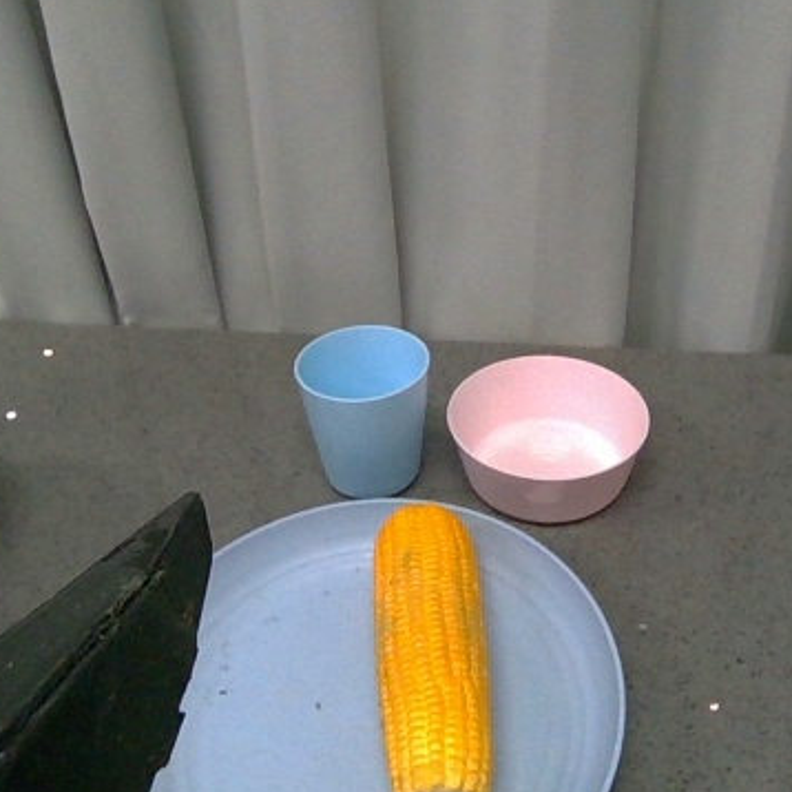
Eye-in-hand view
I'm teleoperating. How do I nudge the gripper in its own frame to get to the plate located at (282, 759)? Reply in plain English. 0.096 m to the left, 0.289 m down and 0.158 m forward in the gripper frame.
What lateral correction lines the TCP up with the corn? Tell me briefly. For the corn: 0.029 m to the left.
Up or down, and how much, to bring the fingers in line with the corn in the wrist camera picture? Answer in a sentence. You need 0.243 m down.
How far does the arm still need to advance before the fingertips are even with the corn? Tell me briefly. About 0.171 m.
